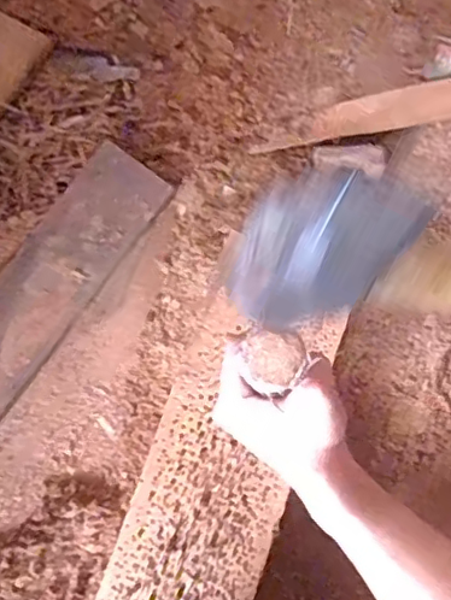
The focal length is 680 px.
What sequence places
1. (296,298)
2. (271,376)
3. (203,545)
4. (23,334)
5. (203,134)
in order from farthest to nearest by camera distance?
(203,134) → (23,334) → (203,545) → (271,376) → (296,298)

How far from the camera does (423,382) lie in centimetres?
62.1

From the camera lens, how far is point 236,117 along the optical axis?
2.417 feet

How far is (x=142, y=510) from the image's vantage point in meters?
0.551

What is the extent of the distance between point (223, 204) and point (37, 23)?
29.9cm

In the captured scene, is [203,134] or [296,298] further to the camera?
[203,134]

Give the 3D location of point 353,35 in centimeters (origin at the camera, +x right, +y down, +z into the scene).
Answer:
(14.1, -28.4, 77.0)

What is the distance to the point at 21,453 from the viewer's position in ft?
2.064

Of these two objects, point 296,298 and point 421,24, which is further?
point 421,24

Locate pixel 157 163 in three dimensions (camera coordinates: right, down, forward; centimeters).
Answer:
(-6.8, -13.6, 71.5)

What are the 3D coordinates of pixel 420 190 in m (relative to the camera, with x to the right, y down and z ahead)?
(0.199, -0.109, 0.699)

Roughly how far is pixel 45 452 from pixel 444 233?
0.439m

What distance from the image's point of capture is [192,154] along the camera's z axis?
720 millimetres

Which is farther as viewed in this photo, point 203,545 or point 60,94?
point 60,94

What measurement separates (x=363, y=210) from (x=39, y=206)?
1.653ft

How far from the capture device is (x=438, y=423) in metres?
0.604

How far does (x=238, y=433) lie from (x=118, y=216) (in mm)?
326

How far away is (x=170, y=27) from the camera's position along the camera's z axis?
0.792m

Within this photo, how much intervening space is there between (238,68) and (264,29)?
0.059 metres

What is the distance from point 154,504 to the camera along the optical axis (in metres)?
0.552

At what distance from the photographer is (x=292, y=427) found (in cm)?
40.0

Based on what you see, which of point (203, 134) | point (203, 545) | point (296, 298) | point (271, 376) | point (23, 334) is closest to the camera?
point (296, 298)

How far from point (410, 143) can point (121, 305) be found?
34.5 centimetres
